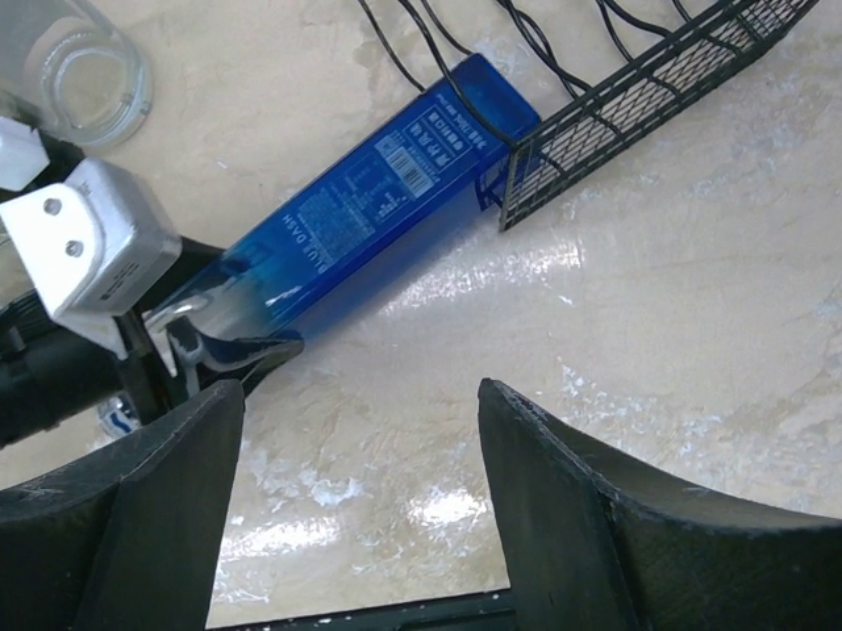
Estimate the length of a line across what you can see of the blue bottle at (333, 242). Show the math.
Physical span ~ 7.3 cm
Edge pixels: (296, 196), (375, 295)
Span in pixels = sqrt((375 - 296)**2 + (295 - 196)**2) = 127 px
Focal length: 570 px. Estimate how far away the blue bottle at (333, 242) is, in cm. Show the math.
Depth = focal length * physical span / span in pixels = 570 * 7.3 / 127 = 32.8 cm
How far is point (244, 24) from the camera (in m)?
0.418
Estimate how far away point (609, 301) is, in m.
0.363
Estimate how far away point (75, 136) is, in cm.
42.0
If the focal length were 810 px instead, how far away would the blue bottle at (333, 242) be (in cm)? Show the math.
Depth = focal length * physical span / span in pixels = 810 * 7.3 / 127 = 46.6 cm
